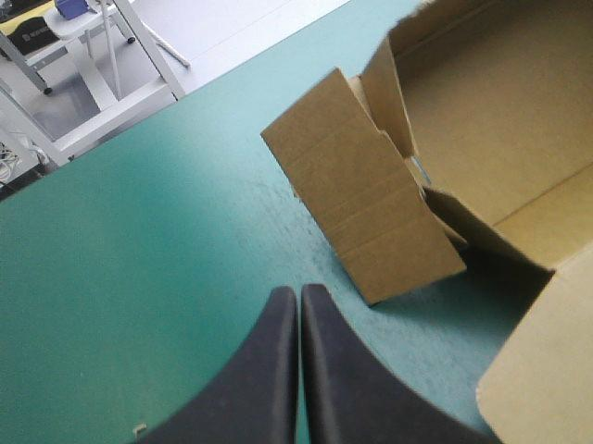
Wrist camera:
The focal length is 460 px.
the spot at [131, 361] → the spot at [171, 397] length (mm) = 62
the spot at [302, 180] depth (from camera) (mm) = 390
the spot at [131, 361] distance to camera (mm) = 431
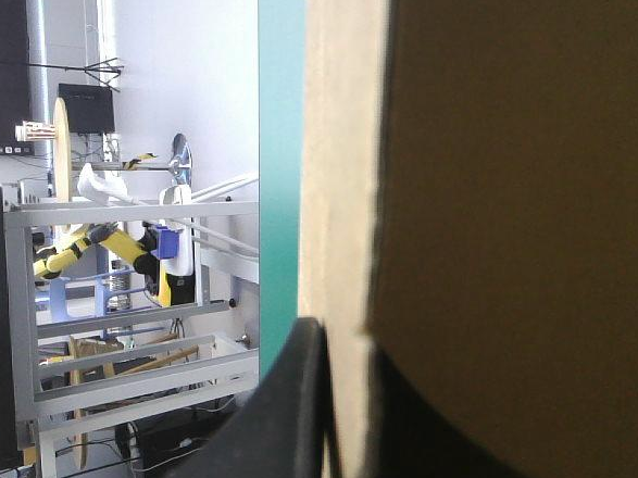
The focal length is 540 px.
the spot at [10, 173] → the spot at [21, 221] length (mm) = 3494
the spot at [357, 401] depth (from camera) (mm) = 83
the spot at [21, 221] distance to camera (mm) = 1449
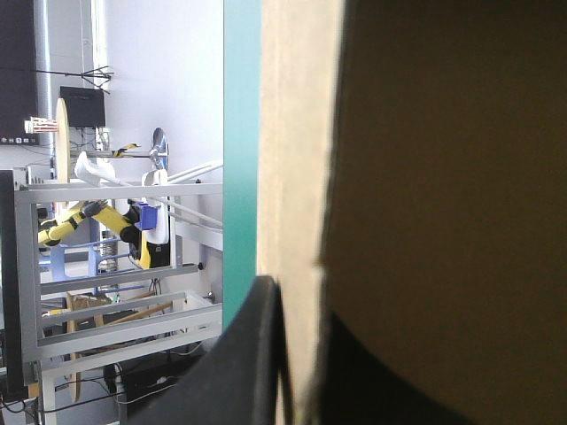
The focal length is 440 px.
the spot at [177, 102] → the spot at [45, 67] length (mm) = 2252
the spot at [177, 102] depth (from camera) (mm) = 3178
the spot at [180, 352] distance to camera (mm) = 2973
